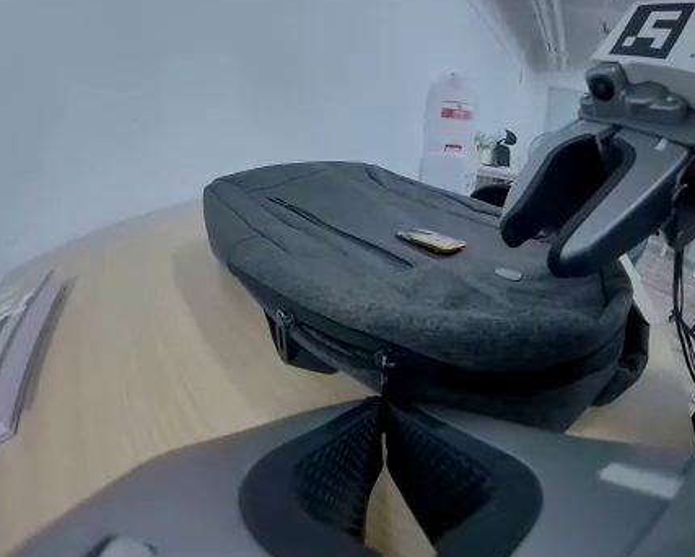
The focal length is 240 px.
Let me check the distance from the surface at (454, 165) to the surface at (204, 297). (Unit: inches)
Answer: The distance is about 54 inches.
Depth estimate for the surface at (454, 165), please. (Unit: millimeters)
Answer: I'd say 1194 millimeters.
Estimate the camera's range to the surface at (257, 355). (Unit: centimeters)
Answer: That's 16 centimeters.
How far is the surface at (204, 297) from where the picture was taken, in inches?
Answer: Roughly 9 inches.
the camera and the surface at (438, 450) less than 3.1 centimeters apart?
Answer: no
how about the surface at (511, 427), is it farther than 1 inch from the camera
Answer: yes
